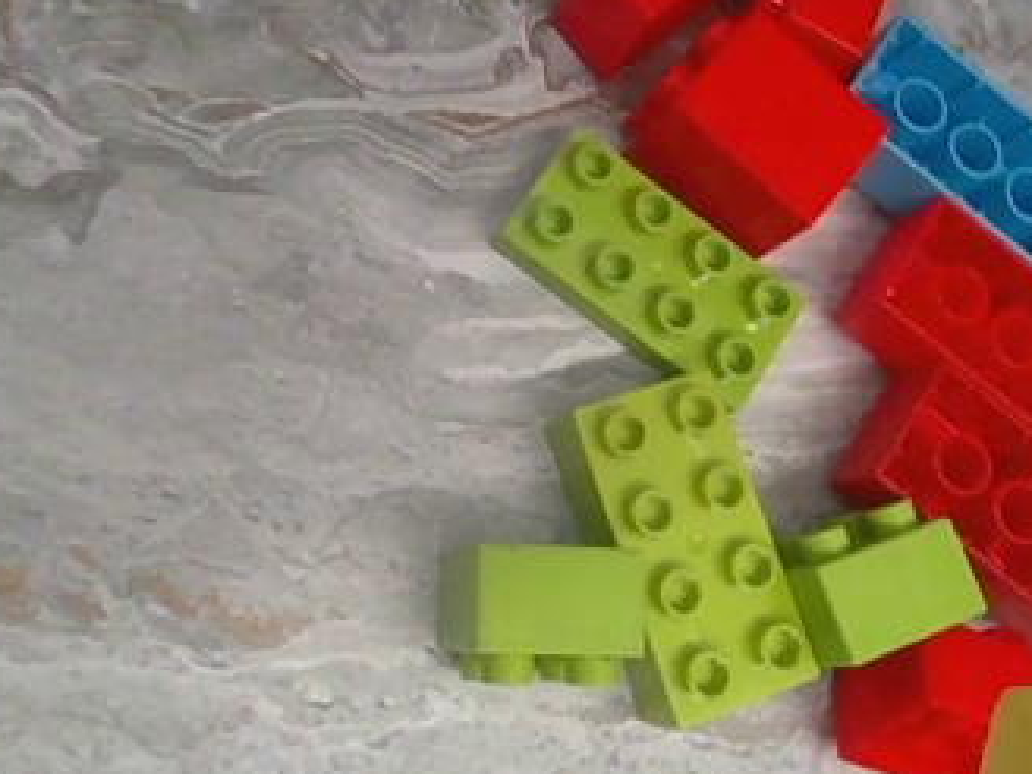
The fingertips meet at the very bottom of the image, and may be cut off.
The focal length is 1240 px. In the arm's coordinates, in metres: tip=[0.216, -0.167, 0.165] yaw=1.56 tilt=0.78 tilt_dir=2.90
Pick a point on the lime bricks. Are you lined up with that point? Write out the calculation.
Lime bricks: pixel (678, 533)
Going straight down, the gripper lands at: (269, 714)
Error right in the image: about 0.077 m
Error up in the image: about 0.034 m
Image right, in the arm's axes = (cos(yaw), sin(yaw)) = (cos(1.56), sin(1.56)) = (0.011, 1.000)
Image up, in the arm's axes = (-sin(yaw), cos(yaw)) = (-1.000, 0.011)
Move = error right * image right + error up * image up = 0.077 * (0.011, 1.000) + 0.034 * (-1.000, 0.011) = (-0.033, 0.077) m
Goal = tip + move = (0.216, -0.167) + (-0.033, 0.077) = (0.183, -0.090) m
Length of the move = sqrt((-0.033)^2 + 0.077^2) = 0.084 m
Lined up (within 0.02 m)? 0.084 >= 0.02, so no
